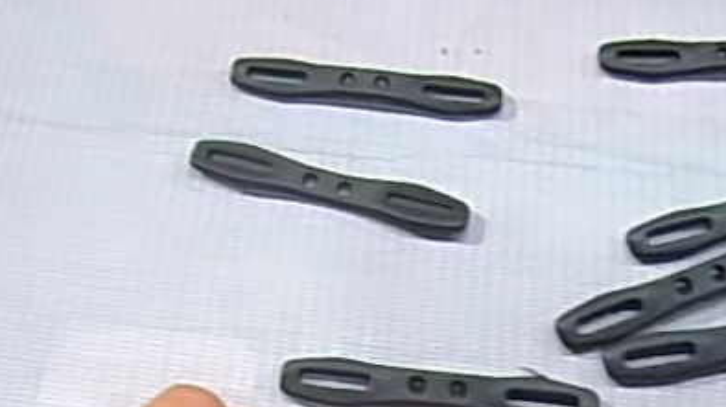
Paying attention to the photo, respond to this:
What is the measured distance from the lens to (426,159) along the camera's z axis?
25.5 centimetres

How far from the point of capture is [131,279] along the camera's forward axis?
0.800 ft

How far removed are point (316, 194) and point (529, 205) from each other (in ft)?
0.170

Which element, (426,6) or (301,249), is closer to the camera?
(301,249)

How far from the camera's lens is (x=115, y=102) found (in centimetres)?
26.3

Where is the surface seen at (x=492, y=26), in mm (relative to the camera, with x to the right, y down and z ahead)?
(34, -47, 272)

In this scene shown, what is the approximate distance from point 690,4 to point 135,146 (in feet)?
0.491

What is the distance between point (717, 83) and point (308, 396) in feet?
0.425

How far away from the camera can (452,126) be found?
0.852 ft

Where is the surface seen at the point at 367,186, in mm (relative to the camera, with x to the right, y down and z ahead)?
(1, -4, 250)

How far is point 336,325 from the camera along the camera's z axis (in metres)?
0.239

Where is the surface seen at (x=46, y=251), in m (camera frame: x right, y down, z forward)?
(-0.076, 0.012, 0.246)

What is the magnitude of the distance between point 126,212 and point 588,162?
0.375ft

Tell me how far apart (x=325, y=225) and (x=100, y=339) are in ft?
0.194

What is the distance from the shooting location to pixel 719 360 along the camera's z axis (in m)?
0.232

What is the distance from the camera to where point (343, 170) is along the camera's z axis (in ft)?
0.827

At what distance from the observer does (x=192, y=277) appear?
0.243 m

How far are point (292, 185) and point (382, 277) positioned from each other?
1.25 inches

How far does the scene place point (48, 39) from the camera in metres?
0.272

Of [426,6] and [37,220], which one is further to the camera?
[426,6]

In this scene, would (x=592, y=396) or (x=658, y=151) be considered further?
(x=658, y=151)
